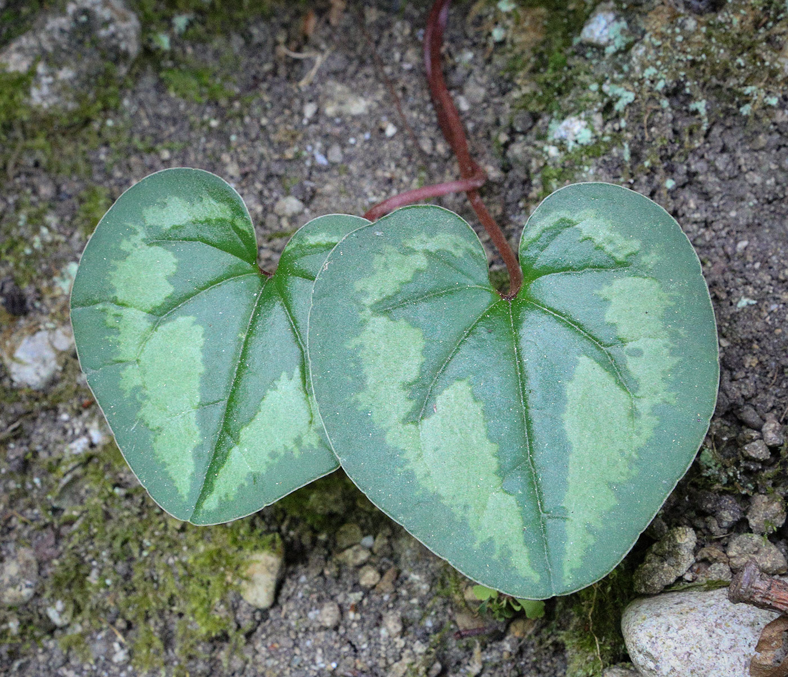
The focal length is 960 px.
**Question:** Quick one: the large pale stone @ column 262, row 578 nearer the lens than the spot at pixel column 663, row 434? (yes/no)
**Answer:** no

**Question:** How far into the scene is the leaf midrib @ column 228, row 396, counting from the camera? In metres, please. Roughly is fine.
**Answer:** 0.14 m

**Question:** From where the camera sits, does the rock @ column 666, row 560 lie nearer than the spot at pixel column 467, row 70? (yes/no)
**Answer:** yes

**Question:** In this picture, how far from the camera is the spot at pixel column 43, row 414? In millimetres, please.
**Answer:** 167 mm

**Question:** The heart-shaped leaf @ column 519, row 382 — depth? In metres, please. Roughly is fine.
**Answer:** 0.13 m

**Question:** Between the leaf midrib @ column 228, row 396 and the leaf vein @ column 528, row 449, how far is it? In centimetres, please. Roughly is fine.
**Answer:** 4 cm

